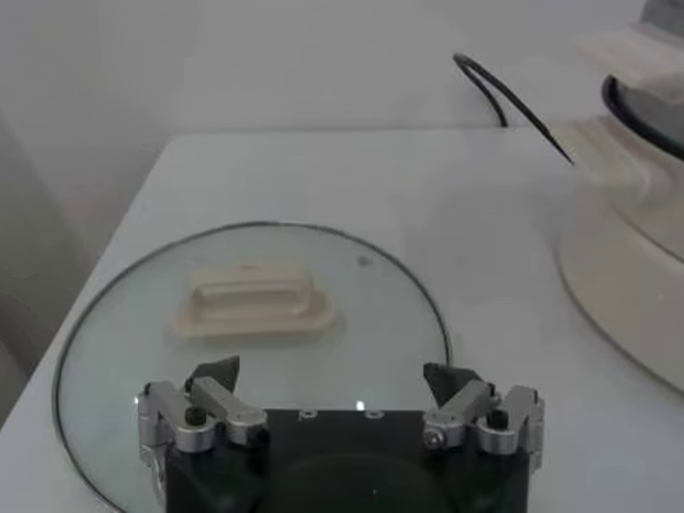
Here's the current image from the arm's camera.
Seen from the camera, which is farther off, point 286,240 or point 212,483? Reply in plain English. Point 286,240.
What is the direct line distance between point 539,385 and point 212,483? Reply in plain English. My estimate is 25.6 cm.
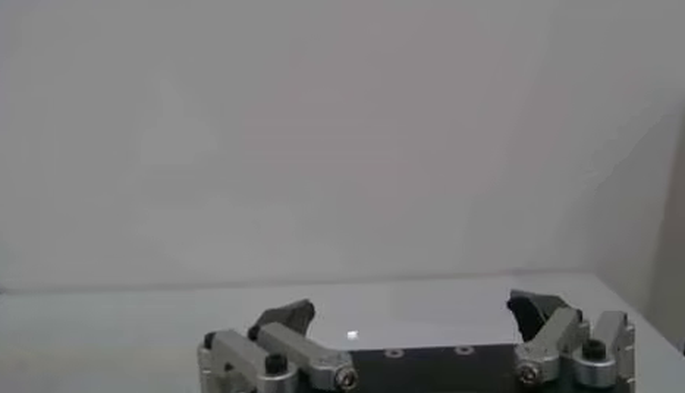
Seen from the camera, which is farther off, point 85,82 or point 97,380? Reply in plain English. Point 85,82.
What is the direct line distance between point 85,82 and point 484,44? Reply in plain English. My estimate is 42.2 cm.
